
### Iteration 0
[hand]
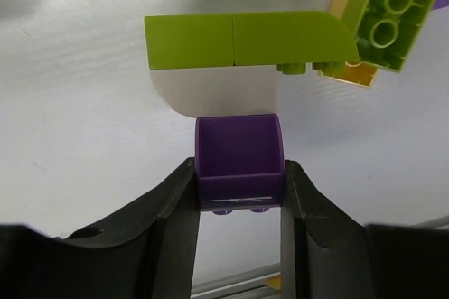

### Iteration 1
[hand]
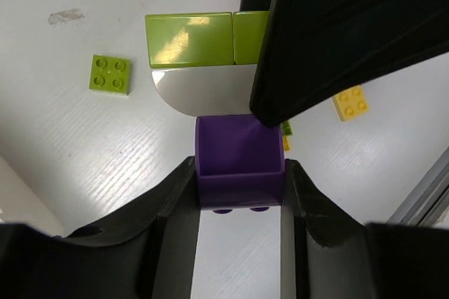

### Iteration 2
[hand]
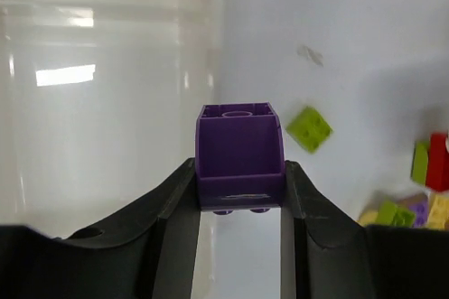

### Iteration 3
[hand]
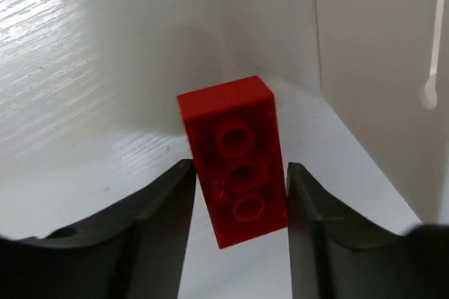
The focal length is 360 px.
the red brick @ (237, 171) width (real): 3.2 cm
